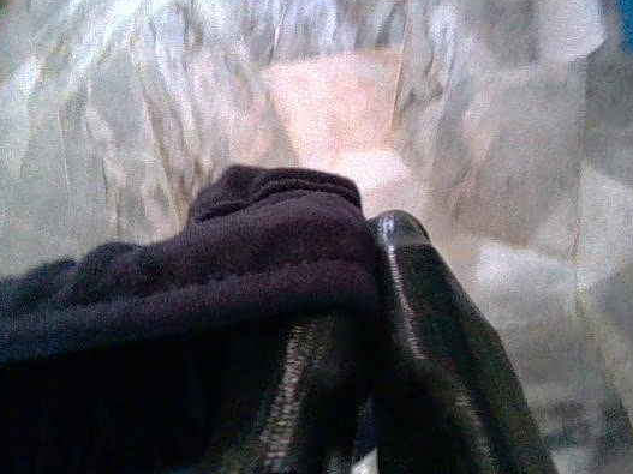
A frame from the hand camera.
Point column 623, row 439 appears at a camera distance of 63 cm.
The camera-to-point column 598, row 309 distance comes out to 68 cm.
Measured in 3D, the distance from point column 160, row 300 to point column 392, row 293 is 3 cm.
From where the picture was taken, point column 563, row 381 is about 68 cm away.
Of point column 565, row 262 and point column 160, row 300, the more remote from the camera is point column 565, row 262.
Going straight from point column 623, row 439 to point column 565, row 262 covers 25 cm.
